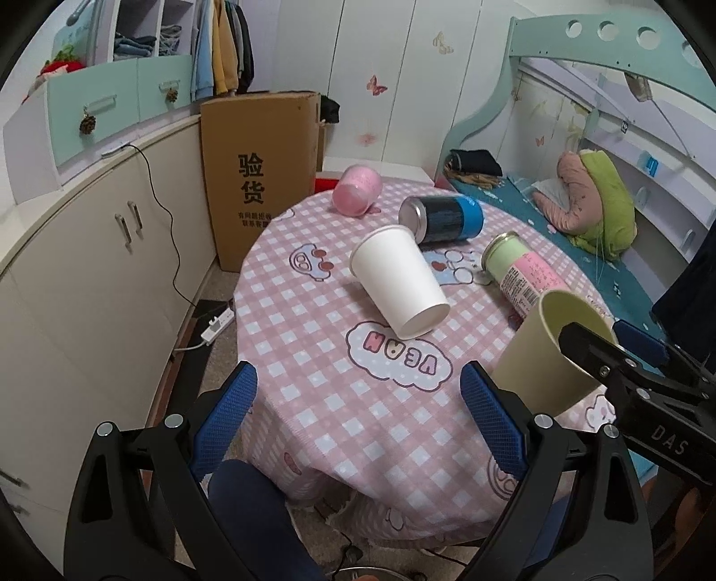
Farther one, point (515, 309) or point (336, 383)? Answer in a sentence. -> Comparing point (515, 309) with point (336, 383), the object at greater depth is point (515, 309).
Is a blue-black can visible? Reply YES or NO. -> YES
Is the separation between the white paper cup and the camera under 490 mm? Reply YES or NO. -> YES
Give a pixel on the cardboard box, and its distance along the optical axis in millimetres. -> (259, 174), 967 mm
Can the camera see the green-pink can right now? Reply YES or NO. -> YES
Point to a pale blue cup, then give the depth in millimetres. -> I can't find the pale blue cup in this picture.
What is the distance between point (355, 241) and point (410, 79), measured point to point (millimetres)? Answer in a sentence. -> The 3D distance between point (355, 241) and point (410, 79) comes to 1522 mm.
